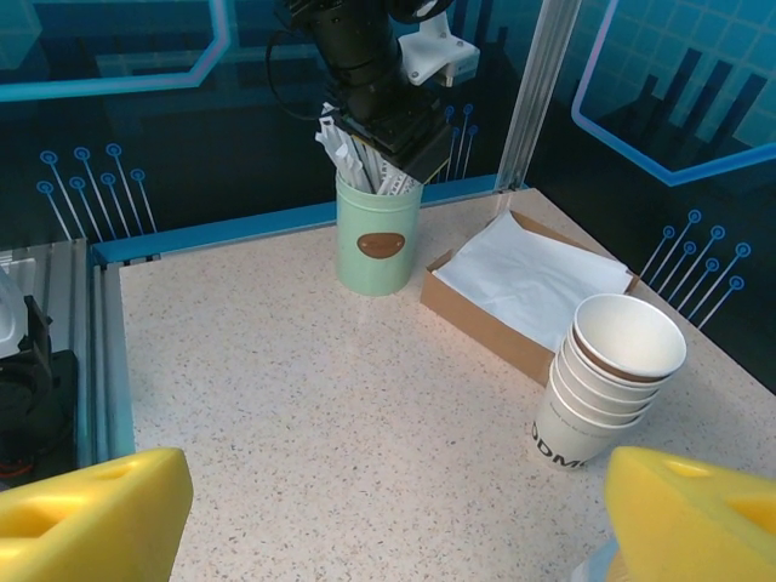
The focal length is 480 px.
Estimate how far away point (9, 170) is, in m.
0.575
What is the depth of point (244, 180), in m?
0.715
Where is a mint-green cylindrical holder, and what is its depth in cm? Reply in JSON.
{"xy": [377, 249], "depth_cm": 58.4}
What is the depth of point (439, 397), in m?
0.533
